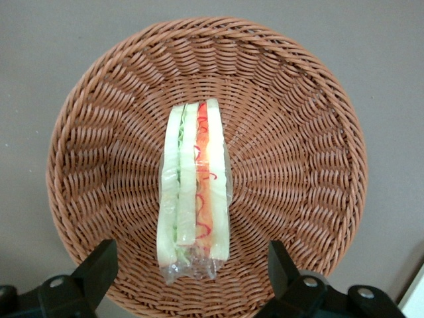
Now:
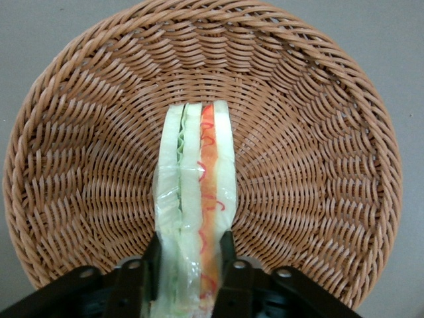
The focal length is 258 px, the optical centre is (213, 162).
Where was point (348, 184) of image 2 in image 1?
[325, 157]
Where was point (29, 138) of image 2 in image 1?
[66, 140]
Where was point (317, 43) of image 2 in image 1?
[285, 45]
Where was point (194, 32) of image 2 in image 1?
[189, 45]
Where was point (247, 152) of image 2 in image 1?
[240, 138]
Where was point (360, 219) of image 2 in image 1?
[338, 184]
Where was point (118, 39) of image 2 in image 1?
[131, 56]
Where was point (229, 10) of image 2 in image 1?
[215, 27]
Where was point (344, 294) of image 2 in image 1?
[331, 246]
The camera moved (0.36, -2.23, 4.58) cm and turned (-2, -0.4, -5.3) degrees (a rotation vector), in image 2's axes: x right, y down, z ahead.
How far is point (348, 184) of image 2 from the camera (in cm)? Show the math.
In image 1: (325, 157)
Lens distortion: small
Corrected for the turn = (325, 157) rotated by (2, 0.4, 5.3) degrees = (328, 158)
Shift in y = 158 − 184 = -26 px
Pixels from centre = 158 − 162 = -4 px
Depth = (focal length × move down − pixels from centre × move ahead) / shift = (258 × (-2.23) − (-4) × 4.58) / (-26) = (-575.34 − (-18.32)) / (-26) = -557.02 / (-26) = 21.4 cm
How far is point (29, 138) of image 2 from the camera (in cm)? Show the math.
In image 1: (66, 140)
Lens distortion: small
Corrected for the turn = (66, 140) rotated by (2, 0.4, 5.3) degrees = (71, 118)
Shift in x = 71 − 29 = 42 px
Pixels from centre = 71 − 213 = -142 px
Depth = (focal length × move right − pixels from centre × move ahead) / shift = (258 × 0.36 − (-142) × 4.58) / 42 = (92.88 − (-650.36)) / 42 = 743.24 / 42 = 17.7 cm
